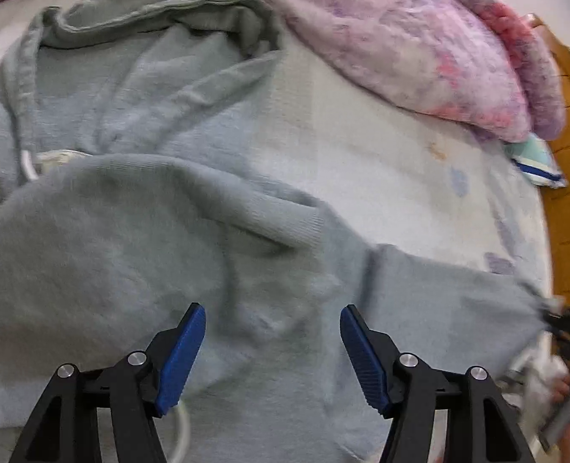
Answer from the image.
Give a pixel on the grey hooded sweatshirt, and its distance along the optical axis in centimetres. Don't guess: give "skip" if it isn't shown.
<103, 249>, 12.7cm
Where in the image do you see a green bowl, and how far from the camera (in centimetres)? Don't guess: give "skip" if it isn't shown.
skip
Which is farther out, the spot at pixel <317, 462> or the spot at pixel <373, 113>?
The spot at pixel <373, 113>.
